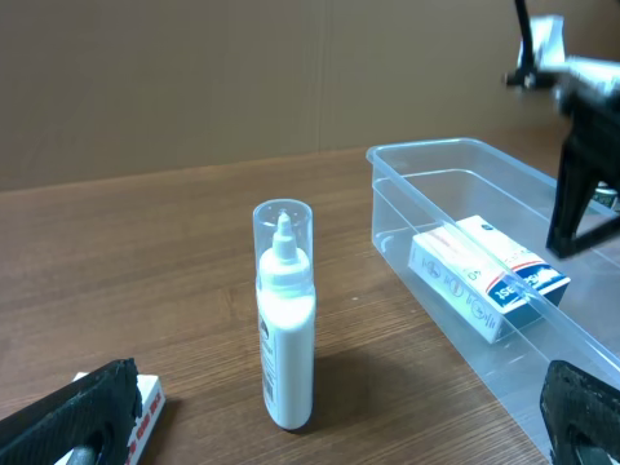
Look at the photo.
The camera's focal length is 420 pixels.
Question: The surface at column 499, row 212 vs the surface at column 615, row 336: how much deeper into the scene is the first? In centimeters, please. Tell me briefly.
Answer: Just about 9.1 cm.

Question: What's the camera's distance to the surface at column 366, row 203? In centimeters, please. Tell me briefly.
Answer: Depth: 51.0 cm.

Question: I want to know how far the surface at column 615, row 336 is from the surface at column 366, row 203. In centimeters, please. Tell me briefly.
Answer: Straight line: 28.8 cm.

